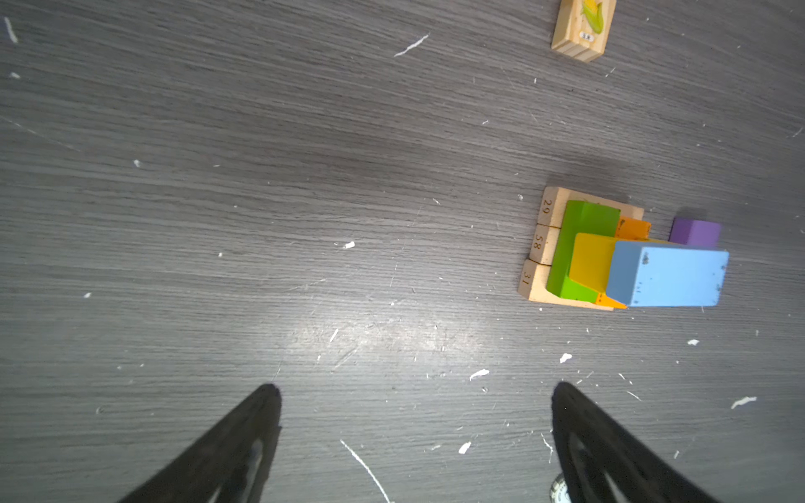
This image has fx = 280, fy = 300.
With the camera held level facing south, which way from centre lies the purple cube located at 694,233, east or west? west
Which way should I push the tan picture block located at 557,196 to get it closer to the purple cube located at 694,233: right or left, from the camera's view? right
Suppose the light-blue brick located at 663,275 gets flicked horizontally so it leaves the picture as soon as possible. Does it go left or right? right
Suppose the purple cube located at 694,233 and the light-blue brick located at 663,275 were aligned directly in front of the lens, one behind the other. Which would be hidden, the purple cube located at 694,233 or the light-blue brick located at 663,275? the purple cube
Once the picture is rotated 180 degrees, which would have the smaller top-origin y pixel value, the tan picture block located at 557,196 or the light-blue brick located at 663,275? the light-blue brick
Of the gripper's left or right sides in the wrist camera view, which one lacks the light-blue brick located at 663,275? left
